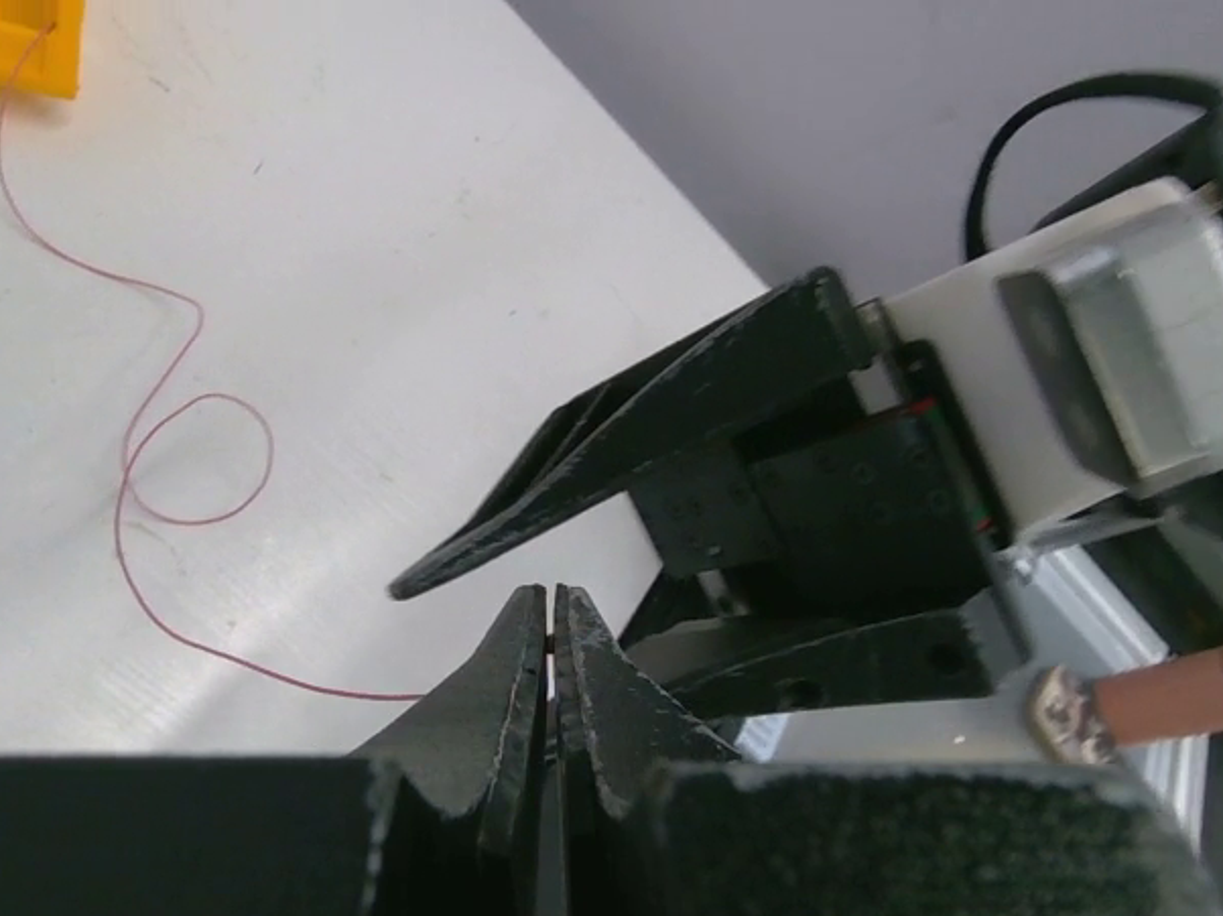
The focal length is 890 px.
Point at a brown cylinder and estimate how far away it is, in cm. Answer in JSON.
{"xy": [1209, 691], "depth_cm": 78.0}
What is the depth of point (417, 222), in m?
0.560
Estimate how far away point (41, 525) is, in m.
0.400
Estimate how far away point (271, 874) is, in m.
0.030
